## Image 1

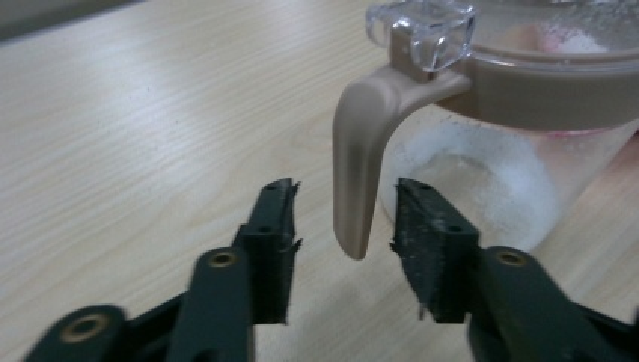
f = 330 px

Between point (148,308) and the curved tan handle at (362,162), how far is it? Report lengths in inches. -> 4.3
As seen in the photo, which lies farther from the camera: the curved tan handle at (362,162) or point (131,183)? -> point (131,183)
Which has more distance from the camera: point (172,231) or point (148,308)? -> point (172,231)
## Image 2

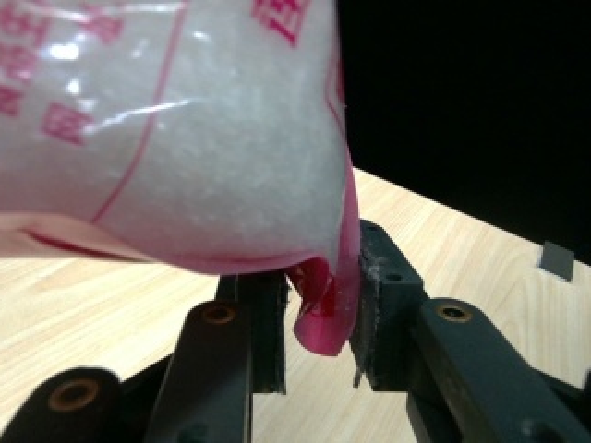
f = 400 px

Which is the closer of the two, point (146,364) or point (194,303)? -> point (146,364)
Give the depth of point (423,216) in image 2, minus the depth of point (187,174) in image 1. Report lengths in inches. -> 4.7
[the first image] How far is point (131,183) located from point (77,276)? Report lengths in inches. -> 2.2
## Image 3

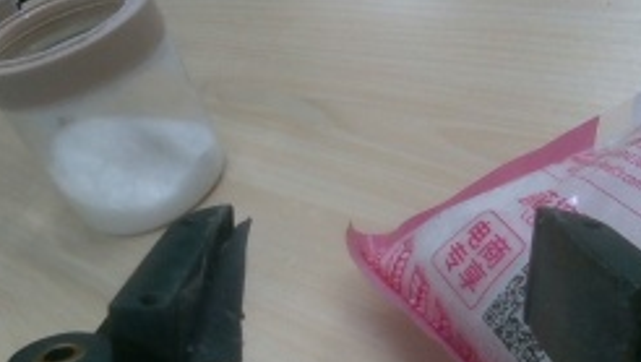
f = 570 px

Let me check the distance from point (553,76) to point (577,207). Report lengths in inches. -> 6.0
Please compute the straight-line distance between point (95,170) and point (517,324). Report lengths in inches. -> 7.2
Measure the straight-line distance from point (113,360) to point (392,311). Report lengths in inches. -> 5.7
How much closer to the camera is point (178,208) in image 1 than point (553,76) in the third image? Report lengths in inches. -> 4.3
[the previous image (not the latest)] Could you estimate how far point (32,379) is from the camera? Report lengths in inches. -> 5.5
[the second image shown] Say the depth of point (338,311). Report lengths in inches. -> 3.4
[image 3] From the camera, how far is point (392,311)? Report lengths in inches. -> 7.9
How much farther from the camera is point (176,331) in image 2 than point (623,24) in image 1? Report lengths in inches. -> 2.7
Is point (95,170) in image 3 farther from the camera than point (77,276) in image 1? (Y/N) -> Y.
